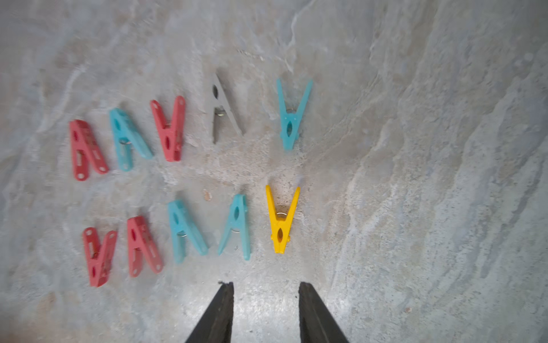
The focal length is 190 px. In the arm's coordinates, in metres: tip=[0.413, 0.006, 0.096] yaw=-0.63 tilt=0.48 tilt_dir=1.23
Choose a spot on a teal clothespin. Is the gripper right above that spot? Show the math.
Teal clothespin: pixel (291, 115)
Where the gripper would land: (279, 243)
Offset right in the picture ≈ 0.010 m
Offset up in the picture ≈ 0.100 m
Picture right, in the arm's axes = (cos(yaw), sin(yaw)) = (cos(-0.63), sin(-0.63)) = (0.808, -0.589)
Picture up, in the arm's axes = (-sin(yaw), cos(yaw)) = (0.589, 0.808)
Move = offset right × picture right + offset up × picture up = 0.010 × (0.808, -0.589) + 0.100 × (0.589, 0.808) = (0.067, 0.075) m
Goal = tip + move = (0.413, 0.006) + (0.067, 0.075) = (0.480, 0.081) m
Length of the move = √(0.067² + 0.075²) = 0.101 m
Lined up (within 0.02 m)? 0.101 ≥ 0.02, so no
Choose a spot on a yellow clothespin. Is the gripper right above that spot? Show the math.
Yellow clothespin: pixel (280, 219)
Where the gripper would land: (279, 243)
Offset right in the picture ≈ 0.001 m
Offset up in the picture ≈ 0.019 m
Picture right, in the arm's axes = (cos(yaw), sin(yaw)) = (cos(-0.63), sin(-0.63)) = (0.808, -0.589)
Picture up, in the arm's axes = (-sin(yaw), cos(yaw)) = (0.589, 0.808)
Move = offset right × picture right + offset up × picture up = 0.001 × (0.808, -0.589) + 0.019 × (0.589, 0.808) = (0.012, 0.015) m
Goal = tip + move = (0.413, 0.006) + (0.012, 0.015) = (0.425, 0.021) m
Length of the move = √(0.012² + 0.015²) = 0.019 m
Lined up (within 0.02 m)? 0.019 < 0.02, so yes
